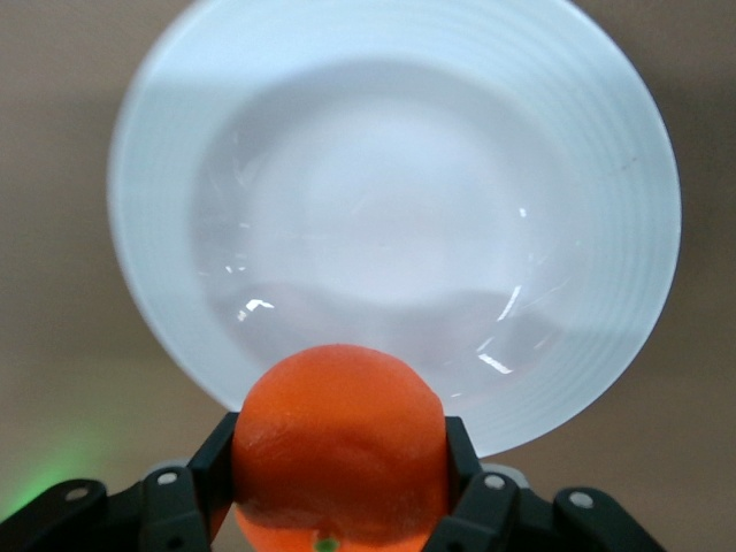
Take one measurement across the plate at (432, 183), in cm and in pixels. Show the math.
Real size ≈ 21.5 cm
Edges: (112, 227), (679, 227)
Size in pixels = 679 − 112 = 567 px
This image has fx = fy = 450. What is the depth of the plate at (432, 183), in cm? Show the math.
Distance from the camera = focal length × real size ÷ size in pixels = 450 × 21.5 ÷ 567 = 17.1 cm
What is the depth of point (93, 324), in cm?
25.6
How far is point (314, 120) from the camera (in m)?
0.17
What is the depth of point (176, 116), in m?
0.16
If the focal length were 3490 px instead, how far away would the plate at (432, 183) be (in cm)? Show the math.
Distance from the camera = focal length × real size ÷ size in pixels = 3490 × 21.5 ÷ 567 = 132.3 cm
